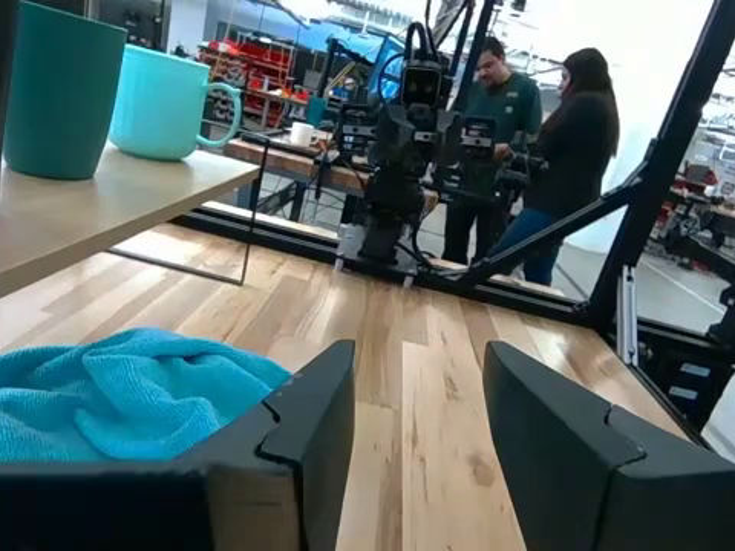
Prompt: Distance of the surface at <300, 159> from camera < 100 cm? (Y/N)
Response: N.

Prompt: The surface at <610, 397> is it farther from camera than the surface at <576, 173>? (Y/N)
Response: N.

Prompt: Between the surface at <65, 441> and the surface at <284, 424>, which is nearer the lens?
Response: surface at <284, 424>

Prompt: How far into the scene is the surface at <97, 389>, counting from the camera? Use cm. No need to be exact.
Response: 32

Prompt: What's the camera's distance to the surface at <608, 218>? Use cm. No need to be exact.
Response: 73

